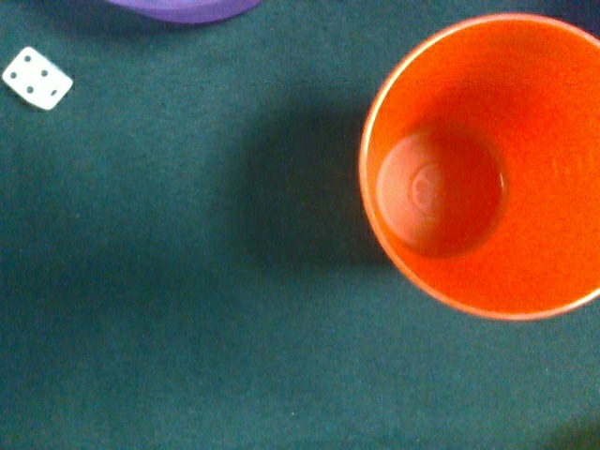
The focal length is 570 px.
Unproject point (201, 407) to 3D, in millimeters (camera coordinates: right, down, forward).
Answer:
(-40, 73, 229)

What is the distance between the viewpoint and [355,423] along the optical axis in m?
0.228

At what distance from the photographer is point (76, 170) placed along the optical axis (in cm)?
23.1

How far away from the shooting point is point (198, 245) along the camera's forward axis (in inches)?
9.05

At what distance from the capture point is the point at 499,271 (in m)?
0.192

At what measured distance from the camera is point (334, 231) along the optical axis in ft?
0.750

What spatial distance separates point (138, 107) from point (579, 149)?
0.533 feet

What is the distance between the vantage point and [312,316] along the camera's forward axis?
0.751 feet

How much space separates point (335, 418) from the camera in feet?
0.749

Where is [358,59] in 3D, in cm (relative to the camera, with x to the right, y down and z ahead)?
(2.3, -6.7, 22.9)

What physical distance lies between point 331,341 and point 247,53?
0.120 metres

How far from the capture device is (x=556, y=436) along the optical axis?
0.743ft

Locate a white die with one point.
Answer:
(37, 79)

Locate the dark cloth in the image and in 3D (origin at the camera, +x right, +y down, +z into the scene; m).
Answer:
(187, 310), at (-0.046, 0.034, 0.230)

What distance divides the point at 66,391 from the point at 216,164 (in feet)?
0.358

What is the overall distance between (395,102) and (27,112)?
15.0 centimetres
